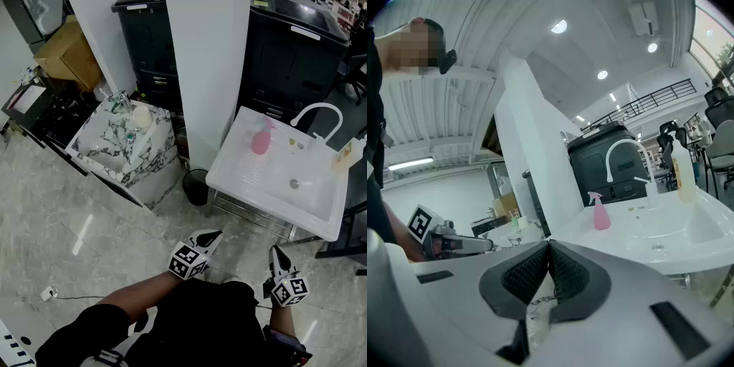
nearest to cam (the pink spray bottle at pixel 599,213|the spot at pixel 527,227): The pink spray bottle at pixel 599,213
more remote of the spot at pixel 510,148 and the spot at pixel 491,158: The spot at pixel 491,158
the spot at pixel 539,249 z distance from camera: 90 mm
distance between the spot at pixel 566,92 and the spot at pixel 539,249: 5609 mm
